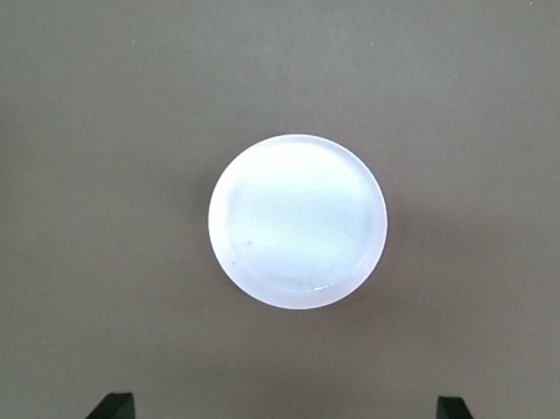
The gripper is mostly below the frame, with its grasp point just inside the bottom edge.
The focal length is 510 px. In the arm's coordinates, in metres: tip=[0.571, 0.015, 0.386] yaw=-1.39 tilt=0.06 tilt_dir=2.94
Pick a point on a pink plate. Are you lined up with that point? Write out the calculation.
Pink plate: at (297, 222)
Going straight down, the gripper lands at: (319, 216)
Offset right in the image ≈ -0.024 m
Offset up in the image ≈ -0.007 m
Image right, in the arm's axes = (cos(yaw), sin(yaw)) = (cos(-1.39), sin(-1.39)) = (0.180, -0.984)
Image up, in the arm's axes = (-sin(yaw), cos(yaw)) = (0.984, 0.180)
Move = offset right * image right + offset up * image up = -0.024 * (0.180, -0.984) + (-0.007) * (0.984, 0.180) = (-0.011, 0.022) m
New position = tip + move = (0.571, 0.015) + (-0.011, 0.022) = (0.560, 0.037) m
Distance to move = sqrt((-0.011)^2 + 0.022^2) = 0.025 m
Lined up (within 0.02 m)? 0.025 >= 0.02, so no
